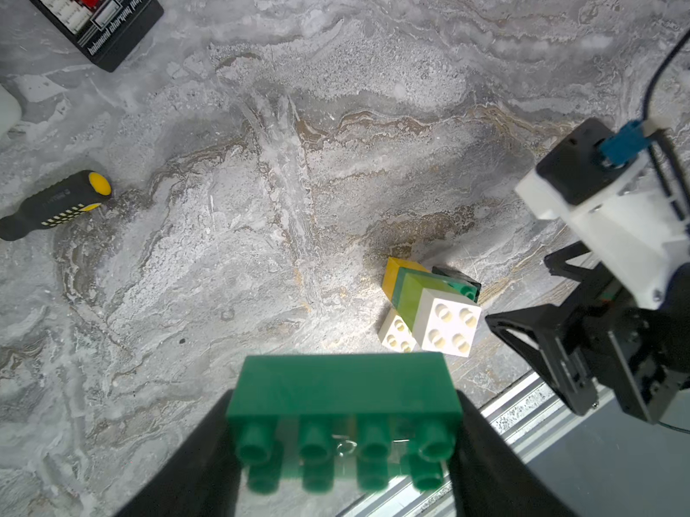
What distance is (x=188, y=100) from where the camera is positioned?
24.1 cm

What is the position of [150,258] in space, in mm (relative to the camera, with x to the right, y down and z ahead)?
(-177, 0, 266)

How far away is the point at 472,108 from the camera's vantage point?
267mm

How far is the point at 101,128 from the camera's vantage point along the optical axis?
239mm

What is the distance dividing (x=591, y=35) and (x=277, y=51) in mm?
295

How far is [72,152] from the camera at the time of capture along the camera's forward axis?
0.240 meters

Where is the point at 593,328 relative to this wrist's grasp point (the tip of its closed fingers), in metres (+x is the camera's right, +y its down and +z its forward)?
(0.151, -0.006, 0.080)

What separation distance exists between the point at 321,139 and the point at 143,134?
0.492 feet

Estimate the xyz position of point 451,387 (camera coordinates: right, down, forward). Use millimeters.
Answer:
(30, 34, 83)

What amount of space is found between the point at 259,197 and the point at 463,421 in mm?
234

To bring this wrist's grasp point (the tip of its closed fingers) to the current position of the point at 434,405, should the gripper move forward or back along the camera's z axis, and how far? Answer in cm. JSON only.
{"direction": "back", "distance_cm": 1.9}

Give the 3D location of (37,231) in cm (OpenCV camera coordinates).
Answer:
(-26.6, -2.2, 25.1)

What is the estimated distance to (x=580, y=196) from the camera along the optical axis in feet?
0.564

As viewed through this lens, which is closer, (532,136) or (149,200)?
(149,200)

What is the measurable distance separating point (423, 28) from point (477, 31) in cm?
5.0

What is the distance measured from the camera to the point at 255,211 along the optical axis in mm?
266

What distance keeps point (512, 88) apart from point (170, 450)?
1.567ft

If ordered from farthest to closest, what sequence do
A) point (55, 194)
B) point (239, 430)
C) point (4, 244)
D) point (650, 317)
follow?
point (4, 244)
point (55, 194)
point (650, 317)
point (239, 430)

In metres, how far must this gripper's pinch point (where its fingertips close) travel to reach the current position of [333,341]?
0.206

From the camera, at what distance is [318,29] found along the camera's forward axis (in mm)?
240

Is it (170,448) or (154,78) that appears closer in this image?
(154,78)

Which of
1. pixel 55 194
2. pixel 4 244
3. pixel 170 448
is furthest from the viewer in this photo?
pixel 170 448

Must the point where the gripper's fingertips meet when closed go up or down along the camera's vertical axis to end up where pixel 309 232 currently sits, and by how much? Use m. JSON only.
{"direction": "up", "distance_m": 0.071}

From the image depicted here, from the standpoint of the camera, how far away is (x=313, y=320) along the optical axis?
0.965 ft

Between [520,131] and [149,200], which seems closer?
[149,200]

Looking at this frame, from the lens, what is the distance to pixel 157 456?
0.306 meters

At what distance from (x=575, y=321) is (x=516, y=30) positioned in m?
0.244
